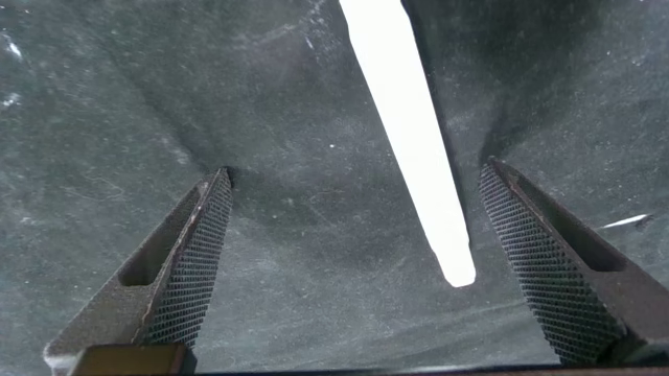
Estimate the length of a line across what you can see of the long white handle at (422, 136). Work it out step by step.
True span ≈ 1.7 cm
Opposite edges: (391, 147), (441, 130)
Span in pixels = √((441 - 391)² + (147 - 130)²) = 53 px
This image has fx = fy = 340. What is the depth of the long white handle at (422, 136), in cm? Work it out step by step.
Distance from the camera = focal length · true span / span in pixels = 340 · 1.7 / 53 = 10.9 cm
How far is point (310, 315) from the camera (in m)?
0.170
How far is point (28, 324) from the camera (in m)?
0.150
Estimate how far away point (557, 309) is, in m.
0.079
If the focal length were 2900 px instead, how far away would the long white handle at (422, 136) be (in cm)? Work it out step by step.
Distance from the camera = focal length · true span / span in pixels = 2900 · 1.7 / 53 = 93.0 cm
